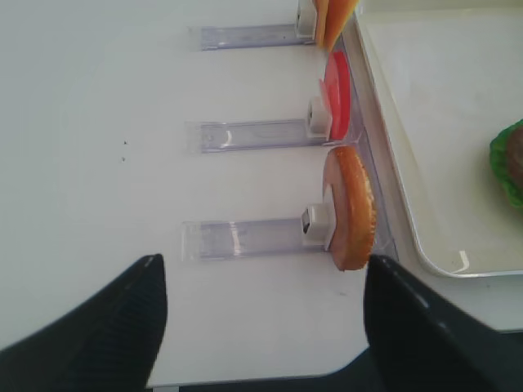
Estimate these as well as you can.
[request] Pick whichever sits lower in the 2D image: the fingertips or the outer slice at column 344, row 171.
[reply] The fingertips.
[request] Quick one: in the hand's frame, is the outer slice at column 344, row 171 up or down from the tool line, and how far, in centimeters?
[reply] 2.8 cm down.
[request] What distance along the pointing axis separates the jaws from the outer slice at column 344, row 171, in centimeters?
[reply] 16.3 cm.
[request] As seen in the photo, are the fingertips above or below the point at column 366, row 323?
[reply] Above.
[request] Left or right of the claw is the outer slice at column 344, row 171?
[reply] Right.
